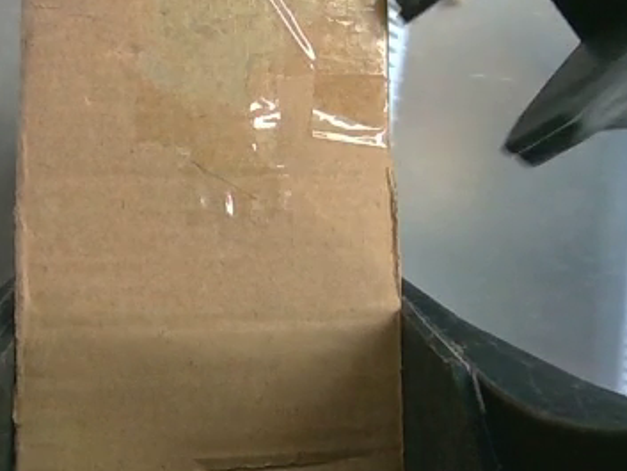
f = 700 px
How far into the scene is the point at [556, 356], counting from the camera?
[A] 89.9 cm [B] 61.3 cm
[B]
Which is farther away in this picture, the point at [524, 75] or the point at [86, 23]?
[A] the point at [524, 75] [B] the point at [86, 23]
[A]
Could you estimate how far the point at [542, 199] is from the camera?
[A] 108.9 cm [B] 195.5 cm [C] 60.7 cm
[C]
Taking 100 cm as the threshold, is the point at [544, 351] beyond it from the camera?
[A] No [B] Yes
[A]
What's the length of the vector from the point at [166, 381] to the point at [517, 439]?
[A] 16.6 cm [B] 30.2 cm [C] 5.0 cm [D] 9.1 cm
[C]
